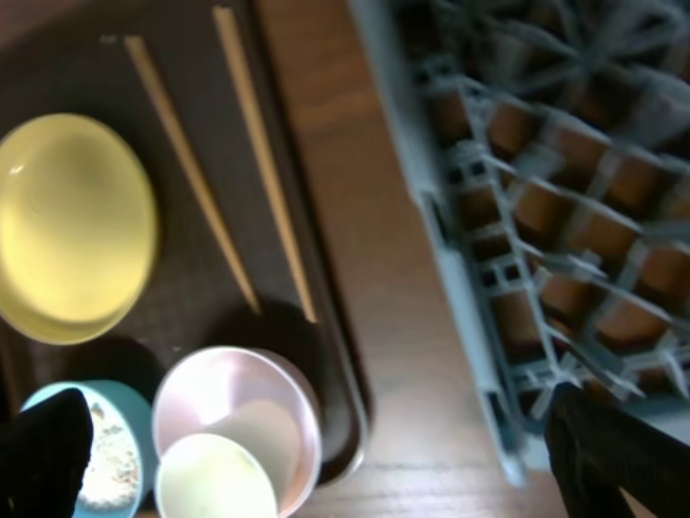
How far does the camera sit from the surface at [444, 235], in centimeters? around 22.0 cm
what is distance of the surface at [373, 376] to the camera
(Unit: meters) around 0.328 m
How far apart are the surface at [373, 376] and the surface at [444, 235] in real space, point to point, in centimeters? around 14.5 cm
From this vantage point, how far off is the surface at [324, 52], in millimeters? around 326 mm
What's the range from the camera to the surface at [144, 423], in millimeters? around 342 mm
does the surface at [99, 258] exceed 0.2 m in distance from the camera yep
